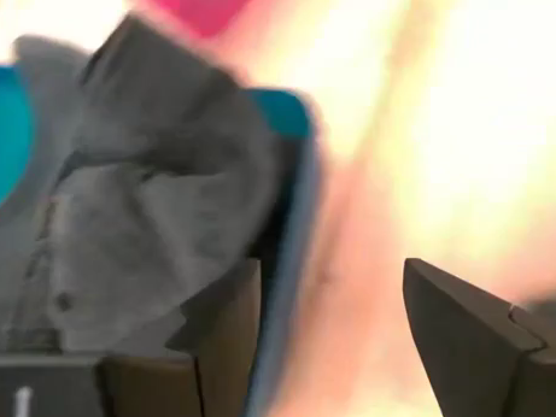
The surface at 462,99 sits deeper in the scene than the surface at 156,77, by 6.2 centimeters.
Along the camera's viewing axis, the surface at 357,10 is 26.3 centimeters out.
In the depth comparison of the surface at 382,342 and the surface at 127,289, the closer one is the surface at 127,289.
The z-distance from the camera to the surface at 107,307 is 19.6 centimeters.
